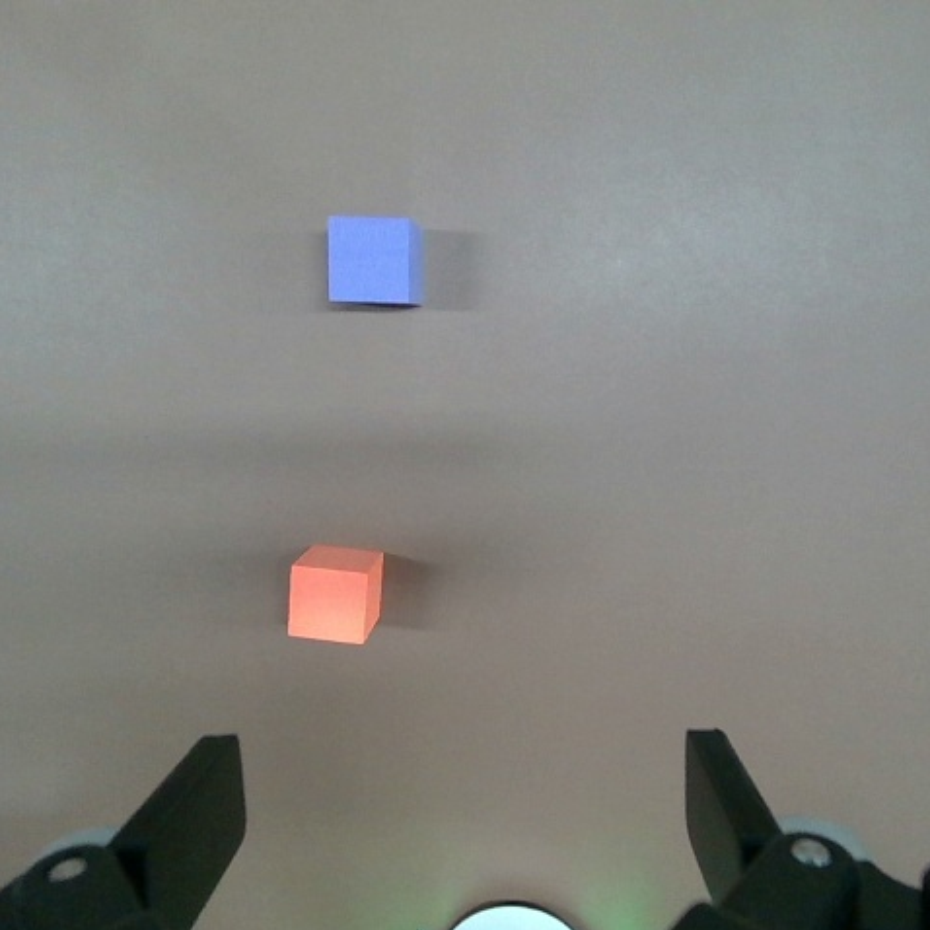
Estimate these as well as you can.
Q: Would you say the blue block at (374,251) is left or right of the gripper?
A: left
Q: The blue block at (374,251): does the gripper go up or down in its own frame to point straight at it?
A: Up.
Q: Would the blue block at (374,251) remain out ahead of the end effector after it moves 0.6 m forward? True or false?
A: False.
